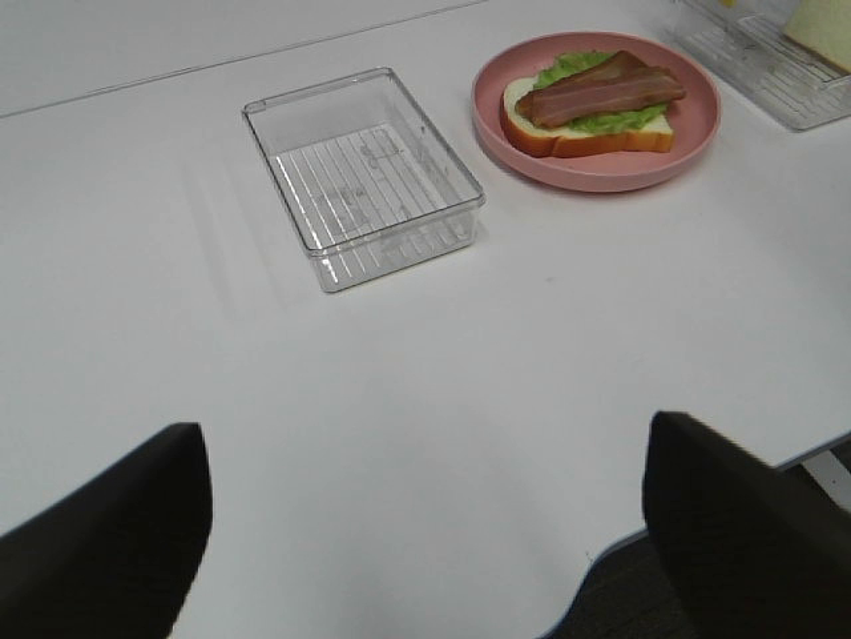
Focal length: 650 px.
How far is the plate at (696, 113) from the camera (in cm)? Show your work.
Real span ~ 20.3 cm
Edges: (474, 111), (720, 111)
Span in the image = 720 - 474 = 246 px
Depth = focal length * real span / span in the image = 650 * 20.3 / 246 = 53.6 cm
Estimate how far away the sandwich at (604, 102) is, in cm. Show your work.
Real span ~ 15.2 cm
Edges: (501, 108), (681, 98)
Span in the image = sqrt((681 - 501)**2 + (108 - 98)**2) = 180 px
Depth = focal length * real span / span in the image = 650 * 15.2 / 180 = 54.9 cm
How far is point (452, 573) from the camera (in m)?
0.340
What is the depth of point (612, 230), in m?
0.501
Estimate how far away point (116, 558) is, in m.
0.087
